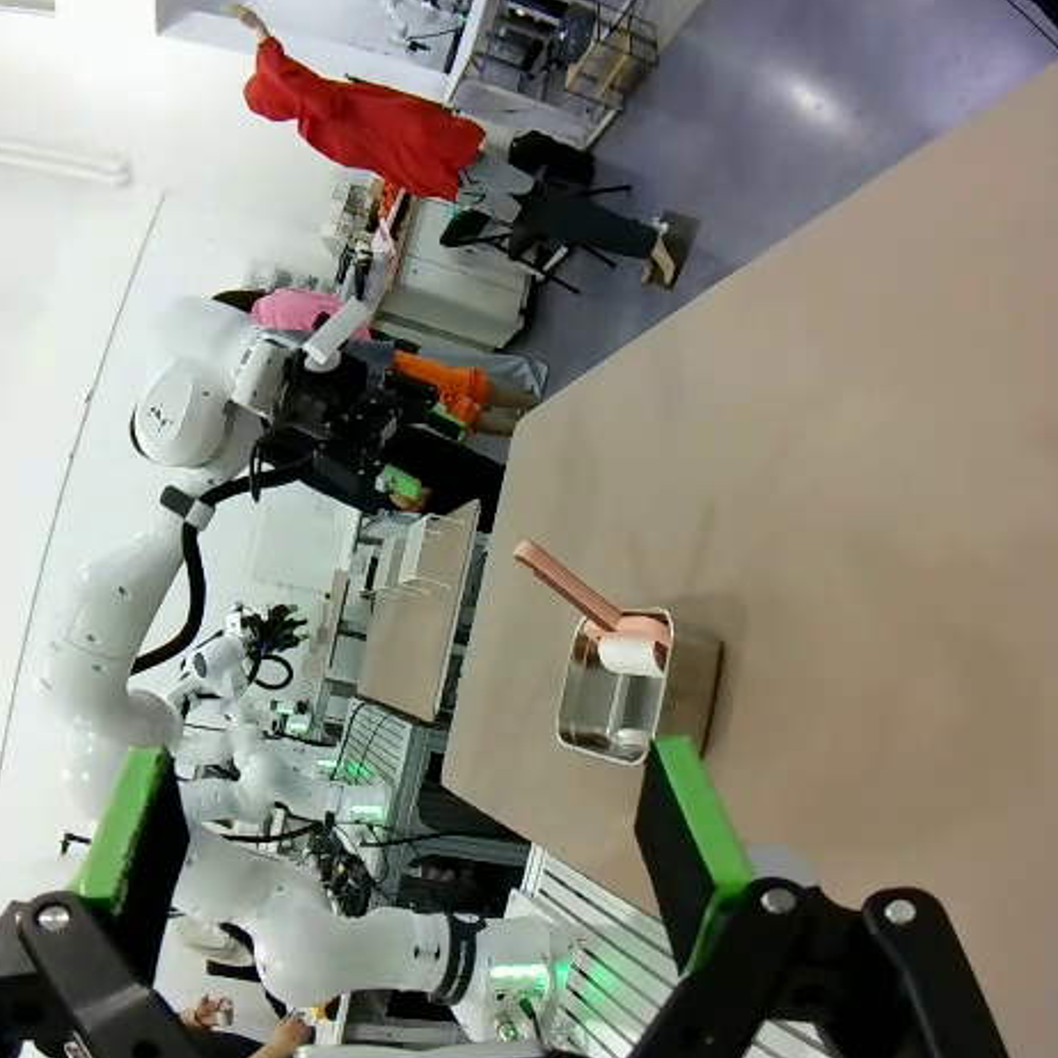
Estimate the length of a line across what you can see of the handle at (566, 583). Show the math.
True size ≈ 10.6 cm
Opposite edges: (519, 545), (616, 625)
Size in pixels = √((616 - 519)² + (625 - 545)²) = 126 px
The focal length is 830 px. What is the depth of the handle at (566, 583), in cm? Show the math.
Distance = focal length · true size / size in pixels = 830 · 10.6 / 126 = 69.8 cm
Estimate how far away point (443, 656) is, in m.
2.055
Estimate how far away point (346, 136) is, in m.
2.493
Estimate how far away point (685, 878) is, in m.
0.119
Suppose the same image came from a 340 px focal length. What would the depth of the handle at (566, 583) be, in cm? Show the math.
Distance = focal length · true size / size in pixels = 340 · 10.6 / 126 = 28.6 cm
